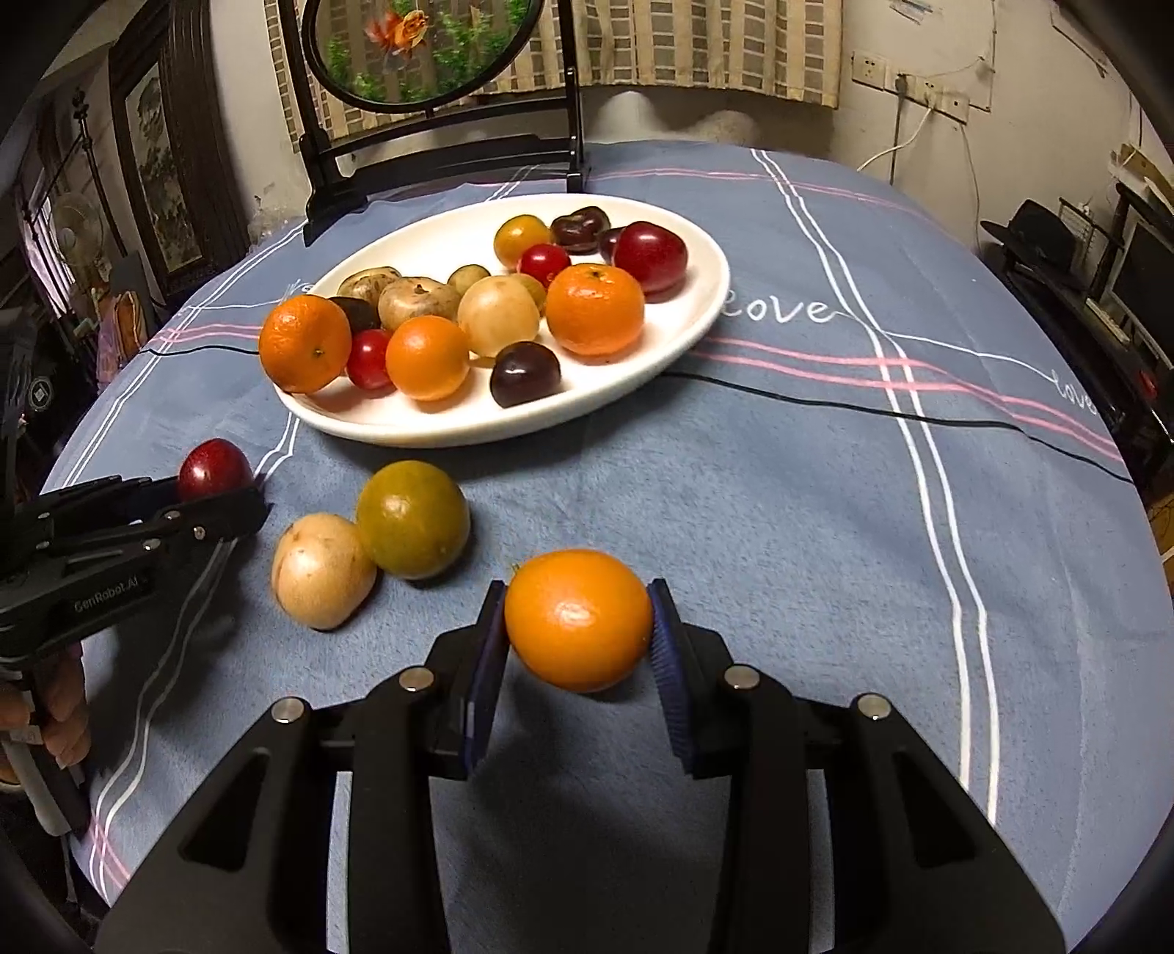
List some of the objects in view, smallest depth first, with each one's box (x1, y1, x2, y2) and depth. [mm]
potato: [271, 513, 376, 630]; 125 mm
green citrus fruit: [355, 461, 470, 580]; 130 mm
dark purple fruit: [490, 341, 561, 407]; 168 mm
dark purple fruit: [329, 296, 381, 335]; 199 mm
potato: [379, 277, 461, 332]; 202 mm
potato: [337, 266, 401, 307]; 222 mm
dark purple fruit: [551, 206, 610, 255]; 265 mm
white oval plate: [277, 193, 730, 447]; 294 mm

